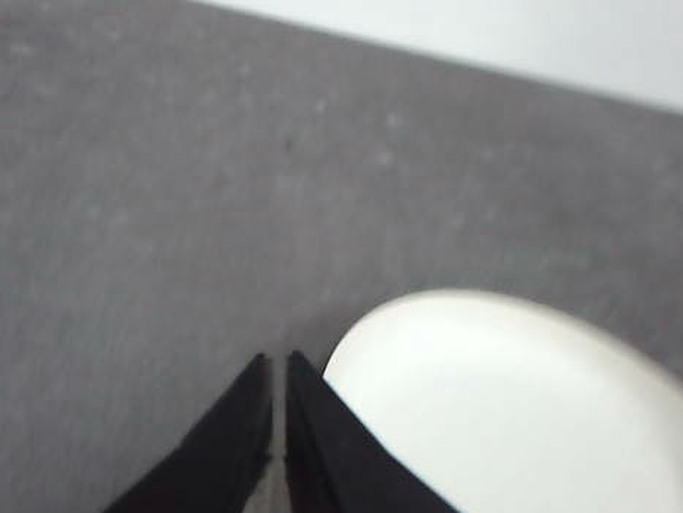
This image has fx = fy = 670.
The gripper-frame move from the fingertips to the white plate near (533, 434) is one hundred seventeen millimetres to the right, one hundred thirty-six millimetres down and one hundred fifty-two millimetres forward.
